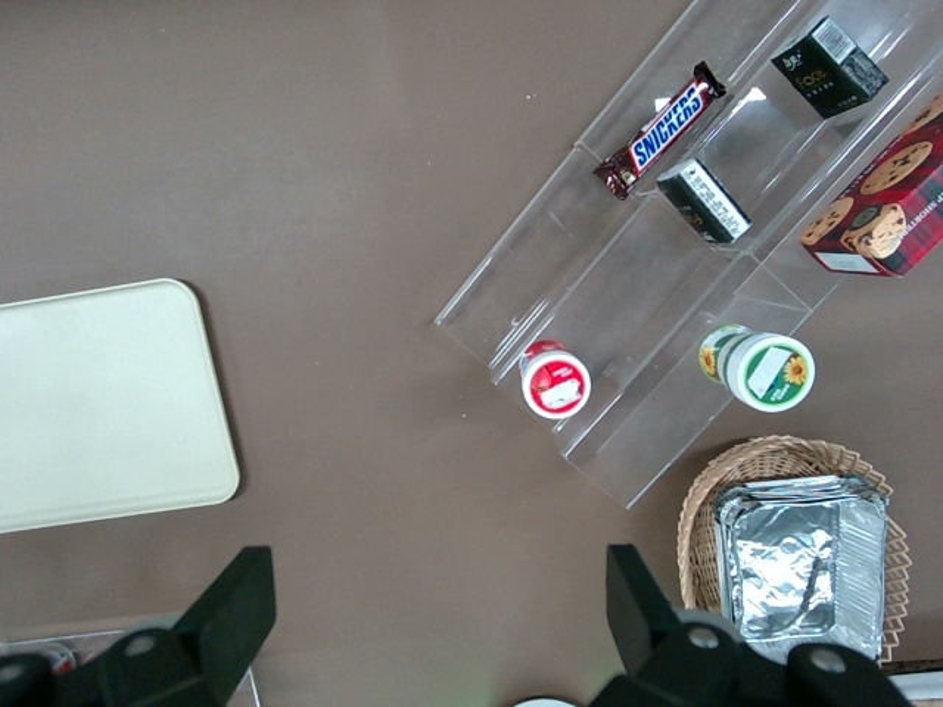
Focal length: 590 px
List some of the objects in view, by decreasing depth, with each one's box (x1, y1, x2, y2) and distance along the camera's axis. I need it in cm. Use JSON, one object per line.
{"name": "wicker basket", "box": [678, 436, 911, 663], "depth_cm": 62.9}
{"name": "clear acrylic shelf", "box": [436, 0, 943, 507], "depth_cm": 60.7}
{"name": "chocolate bar", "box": [594, 62, 726, 199], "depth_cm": 49.2}
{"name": "small black box", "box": [657, 159, 750, 243], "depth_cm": 42.0}
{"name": "white red container", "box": [519, 340, 591, 420], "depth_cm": 41.6}
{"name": "white green container", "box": [700, 326, 815, 412], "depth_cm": 38.9}

